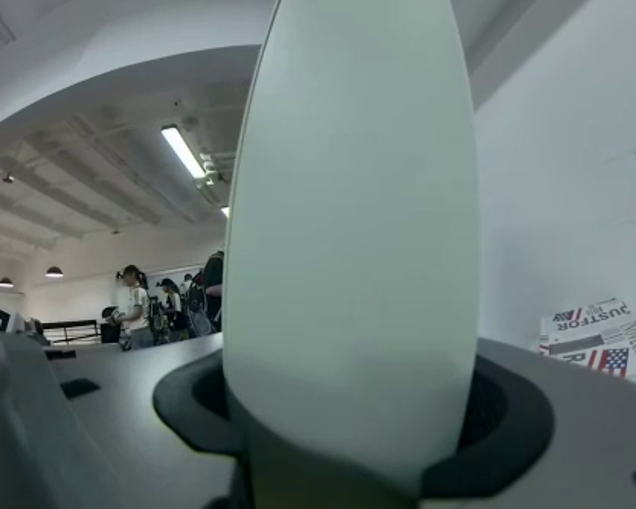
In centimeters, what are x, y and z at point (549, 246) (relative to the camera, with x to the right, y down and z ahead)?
(50.8, 0.2, 36.1)

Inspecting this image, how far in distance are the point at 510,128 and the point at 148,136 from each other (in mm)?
3934

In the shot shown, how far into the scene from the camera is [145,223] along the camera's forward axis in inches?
186.20

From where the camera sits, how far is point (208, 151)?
113.56 inches

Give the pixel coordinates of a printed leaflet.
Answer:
[606,342]

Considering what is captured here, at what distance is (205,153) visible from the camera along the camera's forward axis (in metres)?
2.79

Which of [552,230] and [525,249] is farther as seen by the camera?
[525,249]

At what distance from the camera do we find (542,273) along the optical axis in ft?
1.29

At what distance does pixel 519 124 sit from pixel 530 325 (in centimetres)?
51.3

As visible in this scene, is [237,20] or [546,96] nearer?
[546,96]

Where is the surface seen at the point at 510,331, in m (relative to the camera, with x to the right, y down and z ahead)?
(0.537, 0.246, 0.523)

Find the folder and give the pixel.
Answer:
(356, 211)

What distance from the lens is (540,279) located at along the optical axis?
402 millimetres

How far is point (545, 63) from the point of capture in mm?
220

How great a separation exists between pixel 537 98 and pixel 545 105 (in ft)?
0.08

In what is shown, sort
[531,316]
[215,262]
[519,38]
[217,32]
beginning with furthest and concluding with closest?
[215,262], [217,32], [531,316], [519,38]

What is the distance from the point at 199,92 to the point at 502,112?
111.66 inches

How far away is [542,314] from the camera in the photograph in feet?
1.35

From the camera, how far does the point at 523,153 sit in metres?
0.36
